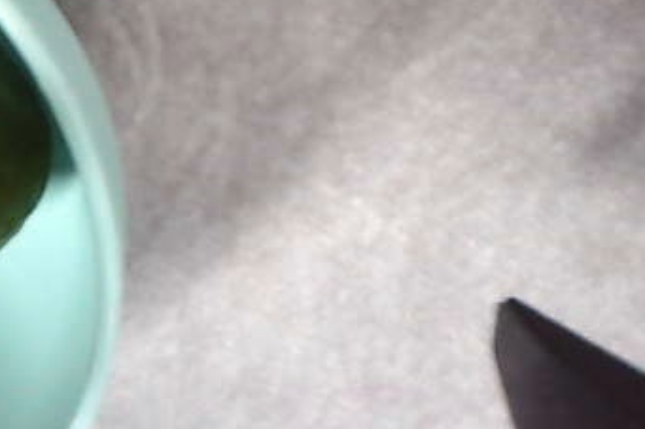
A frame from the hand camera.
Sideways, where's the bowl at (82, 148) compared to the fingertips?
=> left by 0.6 inches
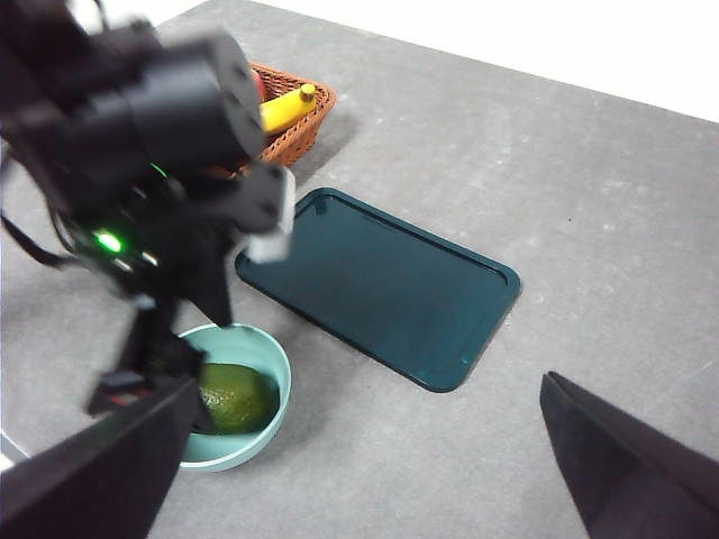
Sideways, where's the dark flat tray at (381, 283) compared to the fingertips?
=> right by 0.5 inches
